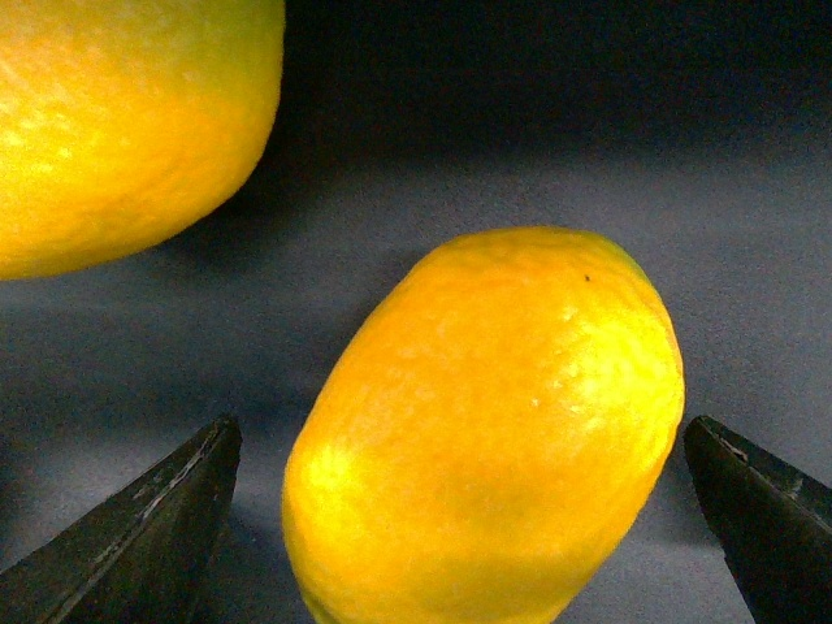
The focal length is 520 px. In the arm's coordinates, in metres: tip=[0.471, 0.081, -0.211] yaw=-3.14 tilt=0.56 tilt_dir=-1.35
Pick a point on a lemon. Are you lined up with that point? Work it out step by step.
Lemon: at (484, 445)
Going straight down, the gripper lands at: (456, 434)
Error right in the image ≈ 0.005 m
Error up in the image ≈ 0.005 m (measured in the arm's xy plane; from this camera angle, the point appears below the landing spot)
Image right, in the arm's axes = (cos(yaw), sin(yaw)) = (cos(-3.14), sin(-3.14)) = (-1.000, -0.002)
Image up, in the arm's axes = (-sin(yaw), cos(yaw)) = (0.002, -1.000)
Move = error right × image right + error up × image up = 0.005 × (-1.000, -0.002) + 0.005 × (0.002, -1.000) = (-0.005, -0.005) m
Target = tip + move = (0.471, 0.081) + (-0.005, -0.005) = (0.466, 0.076) m
Length of the move = √((-0.005)² + (-0.005)²) = 0.007 m
Lined up (within 0.02 m)? 0.007 < 0.02, so yes
